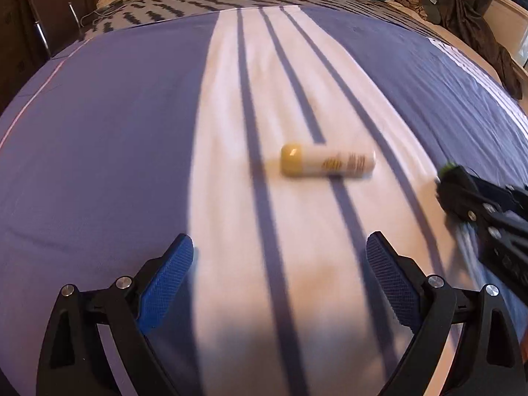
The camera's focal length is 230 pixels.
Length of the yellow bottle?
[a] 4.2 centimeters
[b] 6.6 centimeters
[b]

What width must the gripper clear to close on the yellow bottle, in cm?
1.9 centimeters

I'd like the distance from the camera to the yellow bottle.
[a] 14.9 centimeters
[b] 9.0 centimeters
[a]

